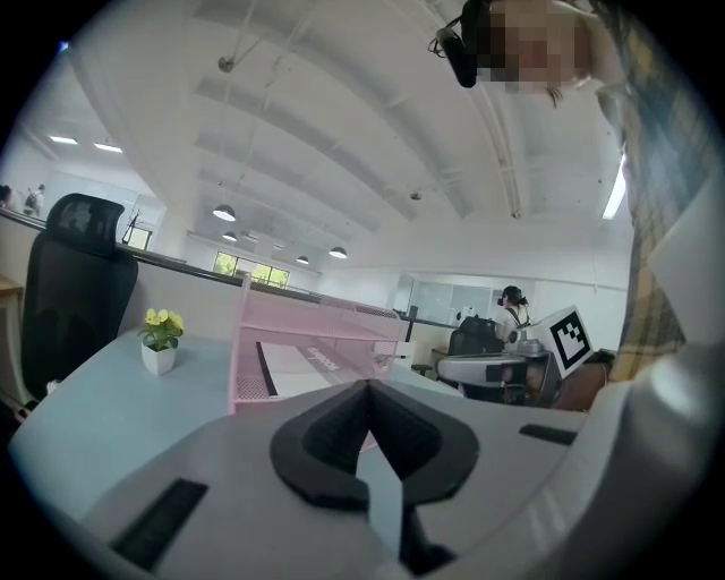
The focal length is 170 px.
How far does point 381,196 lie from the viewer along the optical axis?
340.8 cm

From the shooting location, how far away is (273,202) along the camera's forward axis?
12.949 ft

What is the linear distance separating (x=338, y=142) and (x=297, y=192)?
176.3 centimetres

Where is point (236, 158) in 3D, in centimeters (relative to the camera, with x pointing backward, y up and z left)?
(-252.3, 281.1, 272.7)

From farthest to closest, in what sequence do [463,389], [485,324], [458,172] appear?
[458,172] > [485,324] > [463,389]

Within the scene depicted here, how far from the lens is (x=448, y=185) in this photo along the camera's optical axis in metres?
2.691

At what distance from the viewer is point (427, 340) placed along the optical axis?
1560mm

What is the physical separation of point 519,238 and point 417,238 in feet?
7.216

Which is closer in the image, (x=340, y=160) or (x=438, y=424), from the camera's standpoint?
(x=438, y=424)

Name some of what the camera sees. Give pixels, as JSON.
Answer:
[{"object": "black office chair", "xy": [67, 282]}, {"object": "notebook", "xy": [303, 367]}, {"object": "organizer", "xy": [245, 350]}]

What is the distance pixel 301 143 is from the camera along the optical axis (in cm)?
247.2

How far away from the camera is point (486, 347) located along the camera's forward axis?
3.895ft

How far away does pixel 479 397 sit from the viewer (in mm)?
156

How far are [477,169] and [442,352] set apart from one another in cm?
286.2

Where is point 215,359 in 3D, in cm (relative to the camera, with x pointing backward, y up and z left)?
(-41.3, -21.4, 47.1)

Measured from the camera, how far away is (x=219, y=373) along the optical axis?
358 mm

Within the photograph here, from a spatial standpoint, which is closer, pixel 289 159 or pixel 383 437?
pixel 383 437

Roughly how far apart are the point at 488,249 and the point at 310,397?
376.7cm
